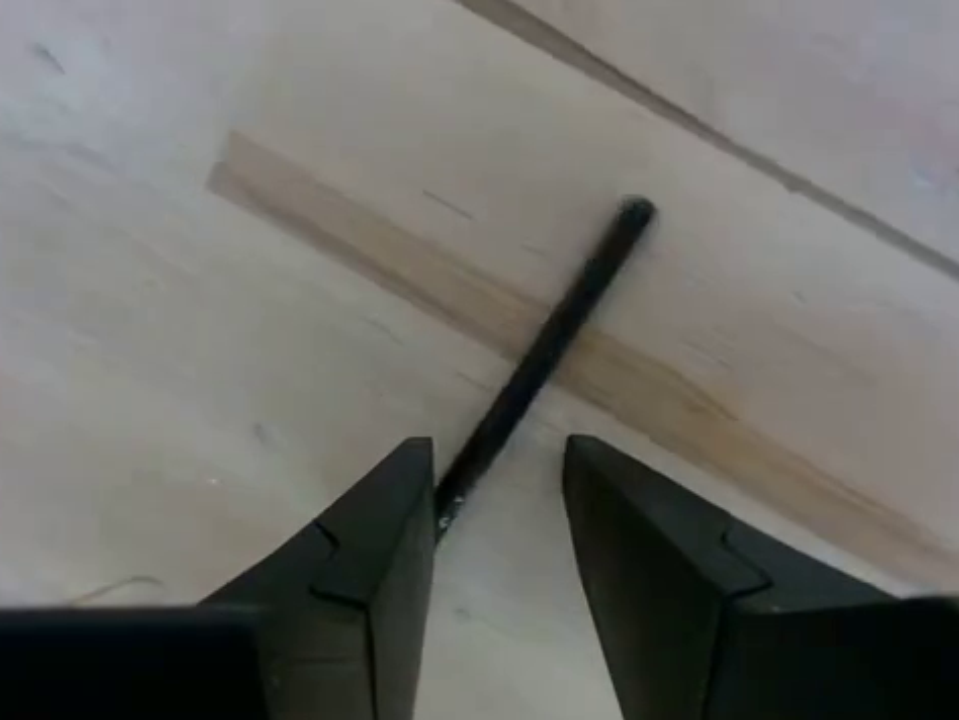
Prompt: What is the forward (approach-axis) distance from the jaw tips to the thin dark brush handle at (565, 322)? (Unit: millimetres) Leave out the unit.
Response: 5

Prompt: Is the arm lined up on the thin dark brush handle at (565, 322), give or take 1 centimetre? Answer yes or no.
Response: no

